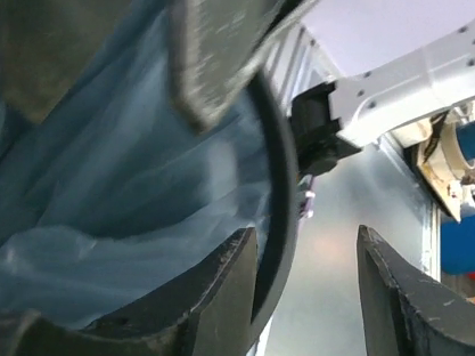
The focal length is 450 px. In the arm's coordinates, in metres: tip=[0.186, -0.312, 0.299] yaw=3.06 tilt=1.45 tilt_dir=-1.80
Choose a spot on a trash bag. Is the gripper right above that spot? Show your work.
Trash bag: pixel (76, 211)
Going straight down, the gripper lands at: (2, 335)
Gap right in the image: about -0.027 m (measured in the arm's xy plane; from this camera angle, the point appears right of the landing spot)
Gap up in the image: about 0.040 m
Image right, in the arm's axes = (cos(yaw), sin(yaw)) = (cos(3.06), sin(3.06)) = (-0.997, 0.082)
Image up, in the arm's axes = (-sin(yaw), cos(yaw)) = (-0.082, -0.997)
Move = gap right * image right + gap up * image up = -0.027 * (-0.997, 0.082) + 0.040 * (-0.082, -0.997) = (0.024, -0.042) m
Goal = tip + move = (0.186, -0.312) + (0.024, -0.042) = (0.210, -0.354) m
Length of the move = sqrt(0.024^2 + (-0.042)^2) = 0.048 m
Lined up (within 0.02 m)? 0.048 >= 0.02, so no
